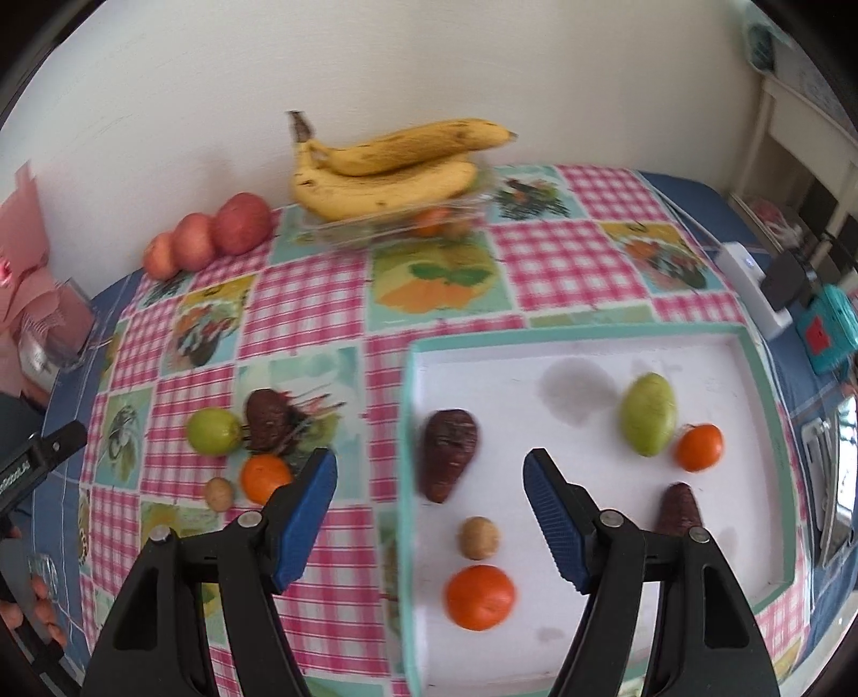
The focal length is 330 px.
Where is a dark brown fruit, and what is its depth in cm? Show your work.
Location: (451, 436)
Edge pixels: (422, 454), (472, 458)
Size in the image = sqrt((472 - 422)^2 + (458 - 454)^2) = 50 px
True size: about 2.9 cm
Depth = focal length * true size / size in the image = 330 * 2.9 / 50 = 19.1 cm
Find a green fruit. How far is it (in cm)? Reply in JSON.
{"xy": [648, 410], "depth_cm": 16.4}
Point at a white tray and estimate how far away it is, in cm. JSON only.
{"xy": [534, 388], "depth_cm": 21.5}
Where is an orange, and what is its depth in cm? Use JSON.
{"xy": [481, 594], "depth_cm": 13.5}
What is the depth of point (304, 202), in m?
0.248
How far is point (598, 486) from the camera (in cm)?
17.8
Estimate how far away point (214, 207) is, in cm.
36.0
